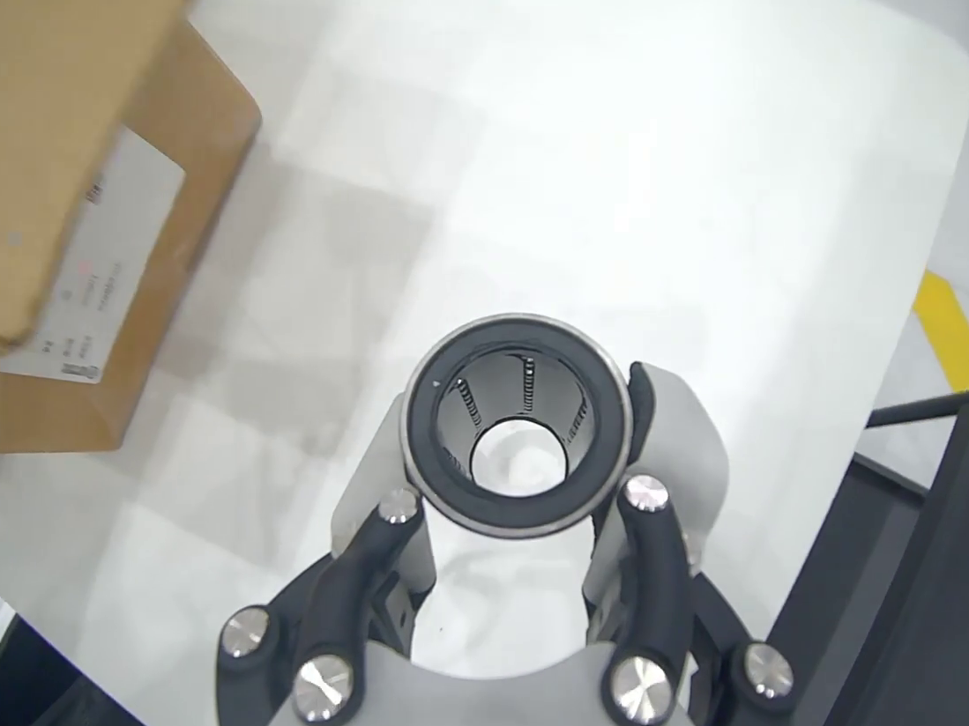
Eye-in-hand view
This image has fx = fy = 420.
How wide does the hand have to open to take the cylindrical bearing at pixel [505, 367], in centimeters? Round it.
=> 5 centimeters.
